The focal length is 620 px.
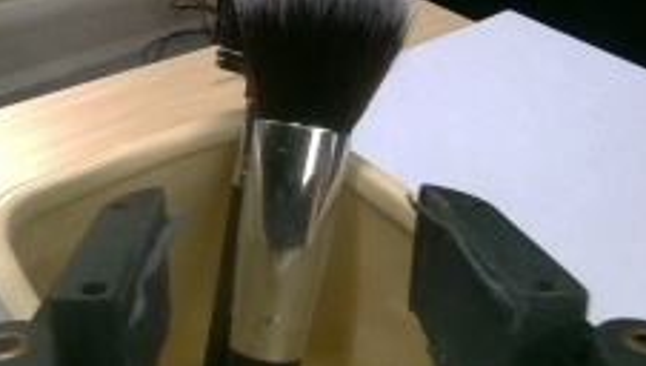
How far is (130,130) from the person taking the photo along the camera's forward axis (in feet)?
1.154

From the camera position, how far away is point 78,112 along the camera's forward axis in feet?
1.165

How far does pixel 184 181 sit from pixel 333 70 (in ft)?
0.148

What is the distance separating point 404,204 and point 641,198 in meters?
0.280

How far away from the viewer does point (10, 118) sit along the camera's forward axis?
1.110 feet

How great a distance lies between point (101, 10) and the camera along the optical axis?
177.1 centimetres

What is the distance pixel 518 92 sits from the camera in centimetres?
43.4

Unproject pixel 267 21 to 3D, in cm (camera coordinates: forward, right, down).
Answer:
(12.2, -1.1, -3.2)

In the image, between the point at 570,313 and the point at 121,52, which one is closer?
the point at 570,313

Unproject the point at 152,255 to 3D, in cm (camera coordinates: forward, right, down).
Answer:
(8.3, -2.3, 1.0)

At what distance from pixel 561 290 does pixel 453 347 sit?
19mm

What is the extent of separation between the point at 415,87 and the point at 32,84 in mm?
1311

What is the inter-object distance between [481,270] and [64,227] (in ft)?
0.267

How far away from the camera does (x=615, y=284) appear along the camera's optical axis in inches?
11.72

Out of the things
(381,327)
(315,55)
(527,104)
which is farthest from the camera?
(527,104)

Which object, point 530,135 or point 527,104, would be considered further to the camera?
point 527,104

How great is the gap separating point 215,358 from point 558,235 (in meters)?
0.237

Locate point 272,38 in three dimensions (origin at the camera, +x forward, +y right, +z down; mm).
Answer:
(122, -10, -28)

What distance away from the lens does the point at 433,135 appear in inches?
14.56

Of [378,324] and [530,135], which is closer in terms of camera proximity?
[378,324]

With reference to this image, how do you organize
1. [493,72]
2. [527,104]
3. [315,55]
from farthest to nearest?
[493,72], [527,104], [315,55]

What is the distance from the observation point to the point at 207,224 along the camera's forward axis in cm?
15.4

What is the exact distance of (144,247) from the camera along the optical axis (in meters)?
0.081
